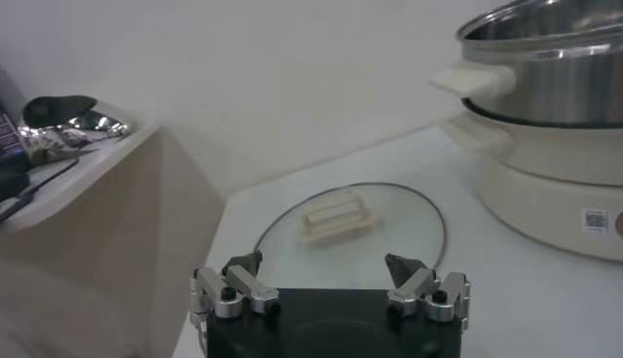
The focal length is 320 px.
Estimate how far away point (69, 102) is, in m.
0.572
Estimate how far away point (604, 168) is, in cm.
25.8
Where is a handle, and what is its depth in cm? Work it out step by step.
Location: (472, 80)
Edge pixels: (430, 79), (515, 79)
Span in pixels = 515 - 430 = 85 px
Physical span ≈ 8.0 cm
Distance from the camera = focal length × physical span / span in pixels = 320 × 8.0 / 85 = 30.1 cm
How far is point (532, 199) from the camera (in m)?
0.321
